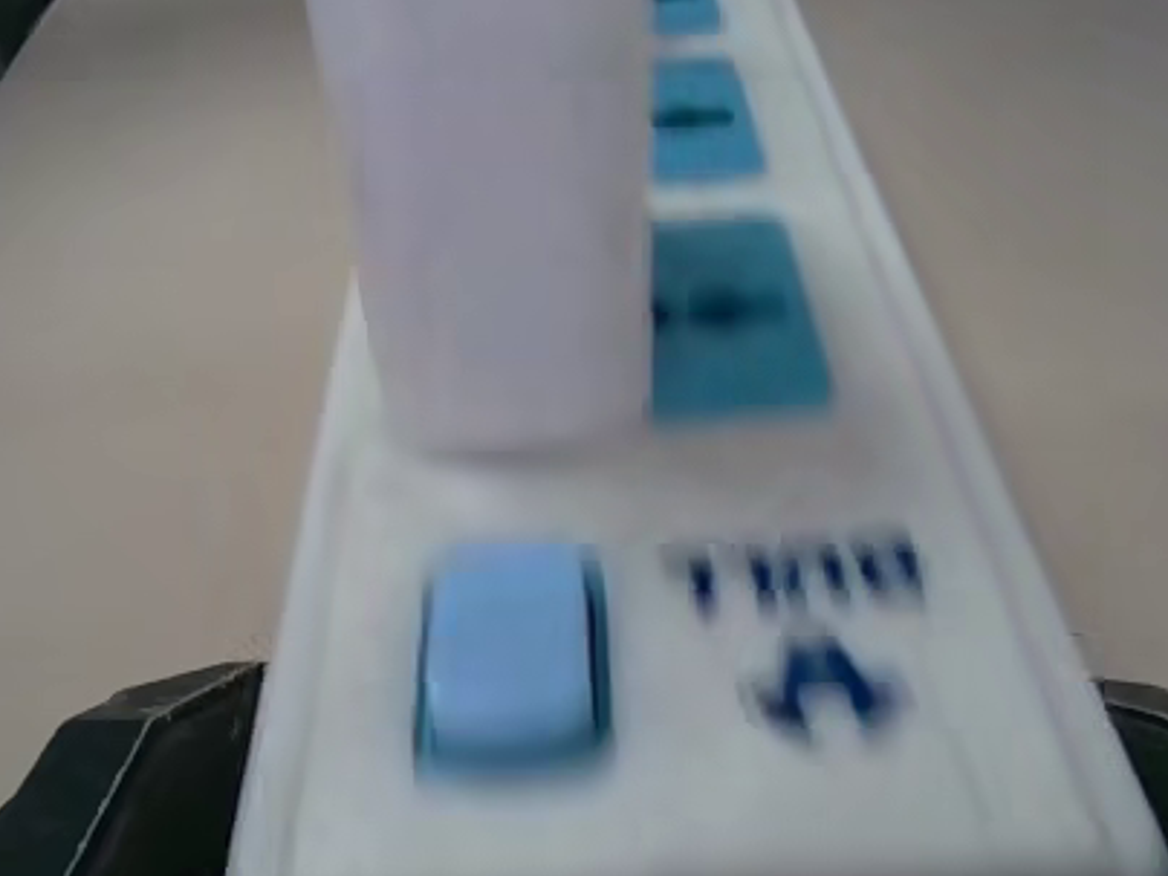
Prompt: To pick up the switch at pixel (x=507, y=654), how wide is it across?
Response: 0.5 inches

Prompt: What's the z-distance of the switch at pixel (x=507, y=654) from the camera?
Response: 3.0 inches

